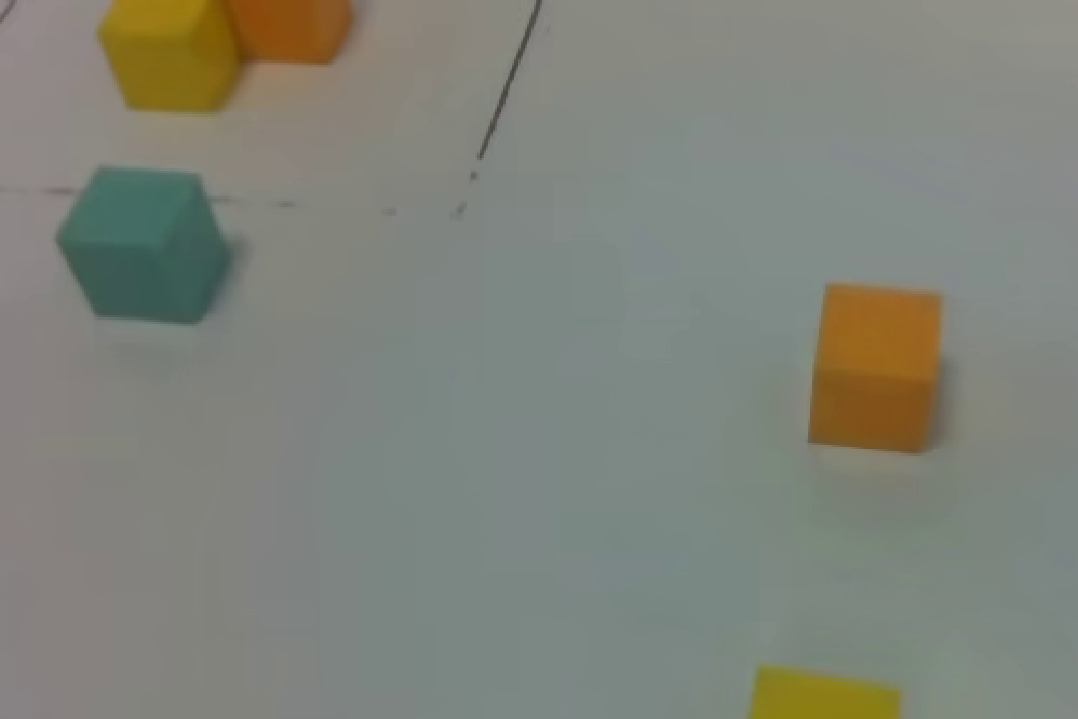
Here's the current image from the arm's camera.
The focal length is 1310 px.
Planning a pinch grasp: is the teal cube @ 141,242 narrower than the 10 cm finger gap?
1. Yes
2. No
1

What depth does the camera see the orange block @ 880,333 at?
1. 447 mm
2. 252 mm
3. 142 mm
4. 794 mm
1

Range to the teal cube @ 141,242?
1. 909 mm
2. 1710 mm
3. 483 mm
3

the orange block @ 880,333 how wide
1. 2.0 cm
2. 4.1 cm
2

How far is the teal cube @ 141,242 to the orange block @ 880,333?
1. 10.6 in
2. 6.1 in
1

